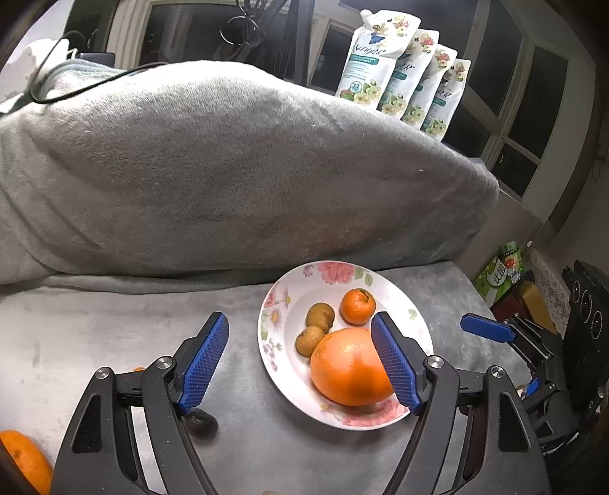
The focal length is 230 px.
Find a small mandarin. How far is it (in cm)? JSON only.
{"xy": [358, 307], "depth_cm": 22.4}
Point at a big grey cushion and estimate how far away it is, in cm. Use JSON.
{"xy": [228, 171], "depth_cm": 14.9}
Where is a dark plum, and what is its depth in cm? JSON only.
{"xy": [200, 421], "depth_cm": 12.0}
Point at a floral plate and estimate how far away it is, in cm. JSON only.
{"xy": [415, 324], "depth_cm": 23.0}
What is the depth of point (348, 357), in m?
0.147
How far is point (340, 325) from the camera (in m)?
0.232
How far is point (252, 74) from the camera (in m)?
0.131
